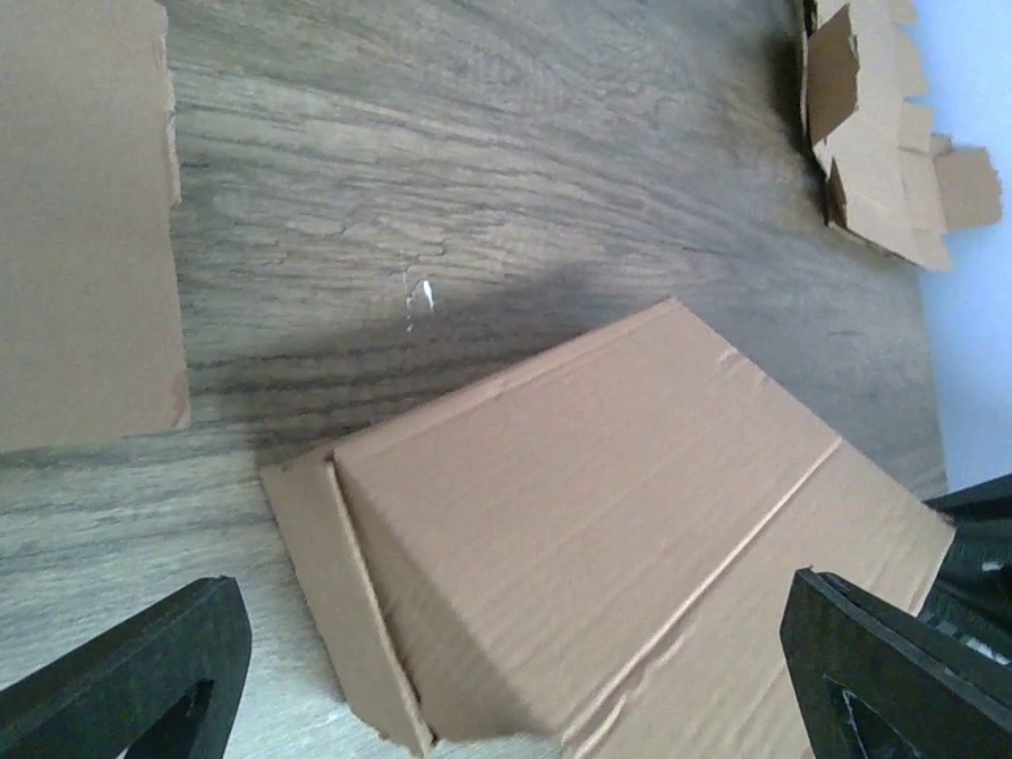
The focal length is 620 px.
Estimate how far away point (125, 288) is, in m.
0.159
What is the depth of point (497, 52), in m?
0.297
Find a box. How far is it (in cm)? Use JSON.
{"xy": [905, 190], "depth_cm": 62.8}
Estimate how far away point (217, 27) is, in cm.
21.3
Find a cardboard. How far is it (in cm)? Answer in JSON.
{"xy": [557, 552], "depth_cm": 16.7}
